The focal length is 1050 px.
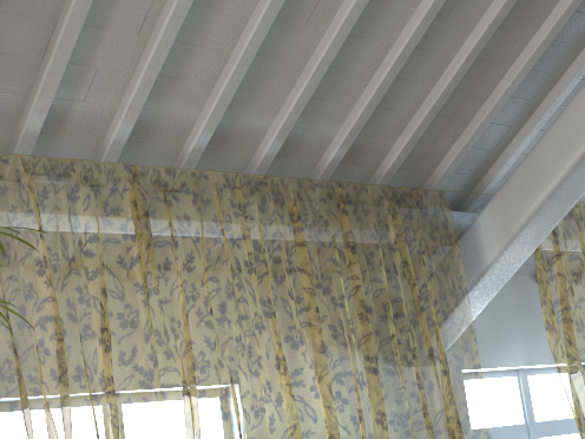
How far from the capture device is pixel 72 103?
483 centimetres

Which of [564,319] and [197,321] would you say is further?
[564,319]

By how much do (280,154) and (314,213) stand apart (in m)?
5.29

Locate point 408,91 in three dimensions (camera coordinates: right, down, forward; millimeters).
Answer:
(625, -683, 5659)

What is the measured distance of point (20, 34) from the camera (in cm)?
445

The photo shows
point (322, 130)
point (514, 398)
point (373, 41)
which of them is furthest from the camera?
point (514, 398)

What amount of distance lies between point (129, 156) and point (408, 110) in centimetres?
157

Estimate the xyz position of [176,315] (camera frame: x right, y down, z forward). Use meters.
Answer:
(-1.09, 0.91, 9.87)

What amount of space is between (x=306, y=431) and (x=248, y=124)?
18.1 ft

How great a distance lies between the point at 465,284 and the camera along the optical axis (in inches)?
435

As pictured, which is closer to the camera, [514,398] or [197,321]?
[514,398]

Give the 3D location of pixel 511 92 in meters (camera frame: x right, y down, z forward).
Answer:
(1.23, -0.71, 5.90)

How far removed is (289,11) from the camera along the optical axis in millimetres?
4912

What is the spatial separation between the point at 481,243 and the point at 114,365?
4938mm

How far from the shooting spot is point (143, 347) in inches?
397

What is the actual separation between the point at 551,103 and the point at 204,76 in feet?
7.31

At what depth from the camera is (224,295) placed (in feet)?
34.7

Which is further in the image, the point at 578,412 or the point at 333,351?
the point at 578,412

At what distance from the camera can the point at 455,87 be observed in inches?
228

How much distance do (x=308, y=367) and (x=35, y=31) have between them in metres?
6.34

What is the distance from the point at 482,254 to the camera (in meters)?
6.27

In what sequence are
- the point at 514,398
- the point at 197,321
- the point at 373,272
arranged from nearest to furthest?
the point at 514,398 < the point at 197,321 < the point at 373,272

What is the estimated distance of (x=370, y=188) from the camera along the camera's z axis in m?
11.0
